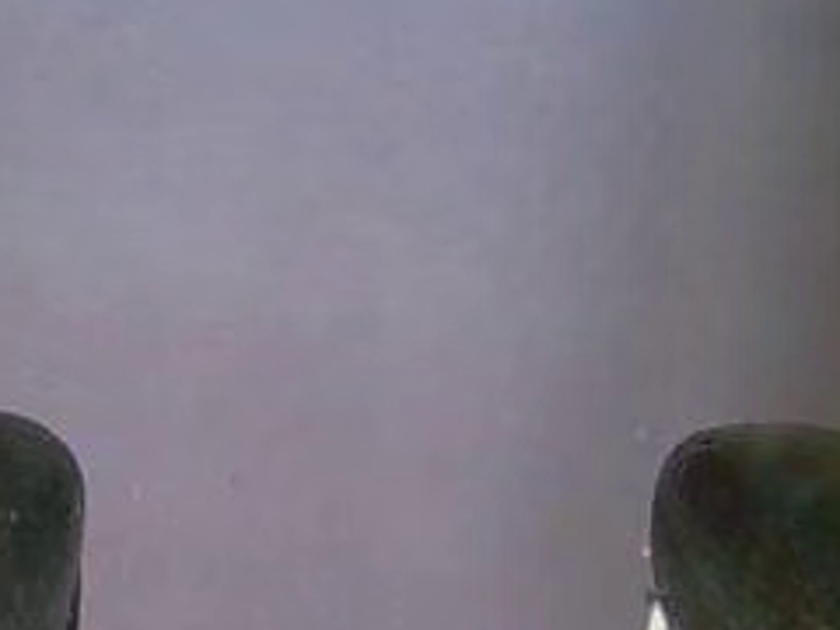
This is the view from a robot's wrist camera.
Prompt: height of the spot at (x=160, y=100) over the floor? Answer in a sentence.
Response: Relative to the floor, the height of the spot at (x=160, y=100) is 0.0 centimetres.

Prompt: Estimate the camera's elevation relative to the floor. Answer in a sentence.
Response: The camera is 64.8 centimetres above the floor.

